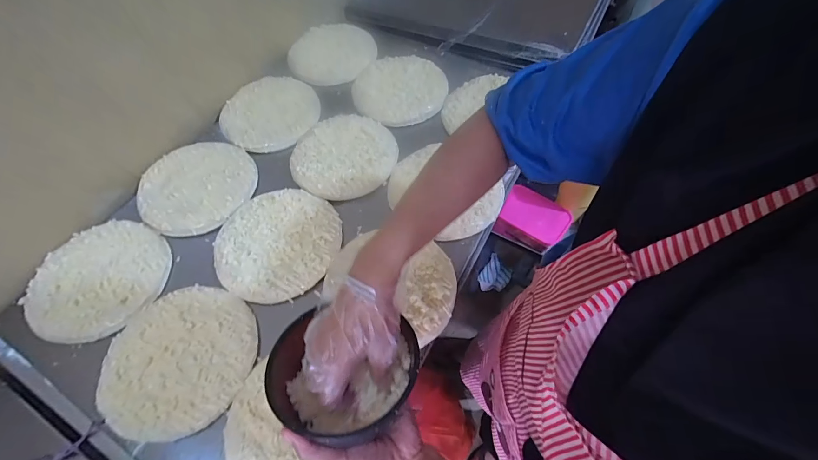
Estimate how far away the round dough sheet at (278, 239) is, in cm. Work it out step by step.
Edges: (213, 245), (341, 245)
Actual size ≈ 21.0 cm
Apparent size = 341 - 213 = 128 px
Focal length ≈ 360 px
Distance = focal length * actual size / apparent size = 360 * 21.0 / 128 = 59.1 cm
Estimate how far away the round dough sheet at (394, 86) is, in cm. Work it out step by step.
Edges: (351, 91), (448, 91)
Actual size ≈ 20.5 cm
Apparent size = 448 - 351 = 97 px
Distance = focal length * actual size / apparent size = 360 * 20.5 / 97 = 76.1 cm
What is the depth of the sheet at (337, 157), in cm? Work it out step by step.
Edges: (289, 159), (398, 158)
Actual size ≈ 20.6 cm
Apparent size = sqrt((398 - 289)^2 + (159 - 158)^2) = 109 px
Distance = focal length * actual size / apparent size = 360 * 20.6 / 109 = 68.0 cm
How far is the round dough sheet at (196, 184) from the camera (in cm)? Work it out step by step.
Edges: (137, 186), (257, 186)
Actual size ≈ 22.1 cm
Apparent size = 257 - 137 = 120 px
Distance = focal length * actual size / apparent size = 360 * 22.1 / 120 = 66.3 cm
